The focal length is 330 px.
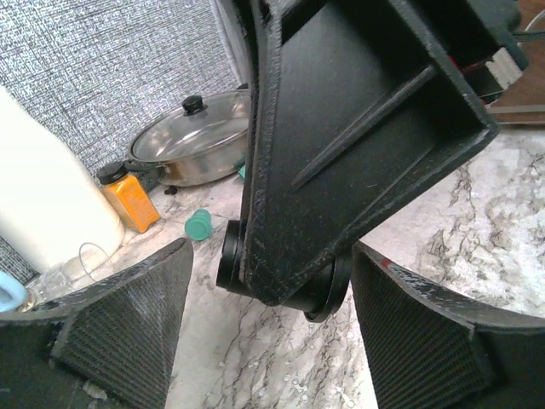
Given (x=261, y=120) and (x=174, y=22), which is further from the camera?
(x=174, y=22)

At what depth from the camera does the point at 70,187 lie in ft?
1.423

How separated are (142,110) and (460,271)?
2.027 feet

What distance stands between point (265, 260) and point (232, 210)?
404 mm

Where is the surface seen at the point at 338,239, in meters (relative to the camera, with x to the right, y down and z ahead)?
(0.020, 0.010, 0.100)

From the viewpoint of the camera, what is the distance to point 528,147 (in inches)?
16.73

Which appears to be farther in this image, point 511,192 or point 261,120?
point 511,192

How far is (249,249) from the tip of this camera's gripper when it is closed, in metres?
0.051

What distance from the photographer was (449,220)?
367 mm

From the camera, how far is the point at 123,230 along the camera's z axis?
51.5 centimetres

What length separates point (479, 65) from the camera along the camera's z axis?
0.087 meters

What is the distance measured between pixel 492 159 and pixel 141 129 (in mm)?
608

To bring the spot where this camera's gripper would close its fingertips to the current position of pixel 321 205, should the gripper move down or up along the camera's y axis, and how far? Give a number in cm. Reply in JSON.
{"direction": "up", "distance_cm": 1.8}

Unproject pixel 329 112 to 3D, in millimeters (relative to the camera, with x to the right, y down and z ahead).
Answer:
(16, -26, 95)

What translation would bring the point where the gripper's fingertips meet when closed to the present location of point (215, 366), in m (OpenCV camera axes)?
(-0.046, 0.130, 0.155)

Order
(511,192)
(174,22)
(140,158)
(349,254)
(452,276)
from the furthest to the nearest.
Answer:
(174,22) → (140,158) → (511,192) → (452,276) → (349,254)

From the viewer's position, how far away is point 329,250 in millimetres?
100

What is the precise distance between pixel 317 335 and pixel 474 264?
0.164m

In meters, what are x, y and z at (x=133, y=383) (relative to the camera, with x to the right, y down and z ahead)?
(-0.037, 0.048, 0.089)

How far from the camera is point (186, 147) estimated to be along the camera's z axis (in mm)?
667

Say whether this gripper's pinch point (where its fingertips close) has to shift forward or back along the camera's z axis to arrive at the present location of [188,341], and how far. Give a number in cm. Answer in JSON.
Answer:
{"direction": "forward", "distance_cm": 18.5}

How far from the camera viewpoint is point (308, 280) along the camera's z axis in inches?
4.33

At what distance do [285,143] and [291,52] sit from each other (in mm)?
25

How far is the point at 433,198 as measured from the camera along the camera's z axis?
0.399 metres

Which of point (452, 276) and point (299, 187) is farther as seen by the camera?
point (452, 276)

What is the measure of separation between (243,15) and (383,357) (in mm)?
124

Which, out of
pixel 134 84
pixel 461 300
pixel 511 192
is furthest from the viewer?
pixel 134 84
